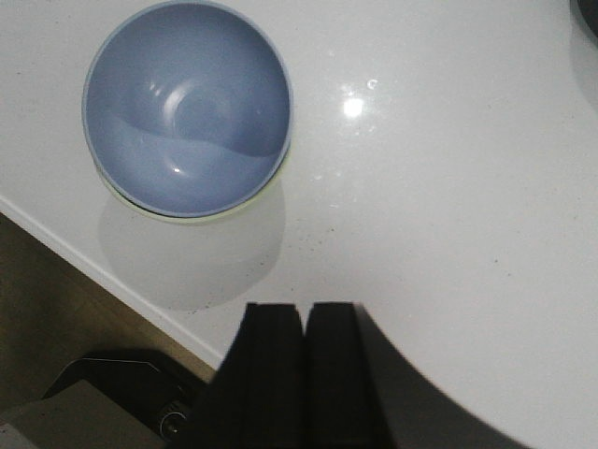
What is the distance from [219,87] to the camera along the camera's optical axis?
34.8 centimetres

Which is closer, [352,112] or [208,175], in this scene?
[208,175]

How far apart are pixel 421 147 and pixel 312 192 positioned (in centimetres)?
9.5

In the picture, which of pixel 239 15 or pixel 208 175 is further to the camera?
pixel 208 175

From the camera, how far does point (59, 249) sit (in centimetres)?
34.4

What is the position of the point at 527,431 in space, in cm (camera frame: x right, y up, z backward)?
(14.9, -14.0, -29.8)

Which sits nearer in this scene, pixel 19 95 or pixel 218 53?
pixel 218 53

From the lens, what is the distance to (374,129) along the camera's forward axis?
37.1 cm

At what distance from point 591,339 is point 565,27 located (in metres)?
0.262

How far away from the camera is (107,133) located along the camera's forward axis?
30.9 cm

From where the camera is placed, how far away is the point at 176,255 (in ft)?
1.113

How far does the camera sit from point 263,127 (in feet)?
1.086

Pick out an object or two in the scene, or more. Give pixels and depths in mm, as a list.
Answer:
- blue bowl [188,107]: 355 mm
- green bowl [266,180]: 290 mm

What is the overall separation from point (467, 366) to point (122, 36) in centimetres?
31.3

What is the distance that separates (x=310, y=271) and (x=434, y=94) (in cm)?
18.0

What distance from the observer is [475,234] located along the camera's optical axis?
1.118ft

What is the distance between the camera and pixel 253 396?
0.266ft

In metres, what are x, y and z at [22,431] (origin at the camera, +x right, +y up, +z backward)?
(-0.410, -0.327, -0.696)
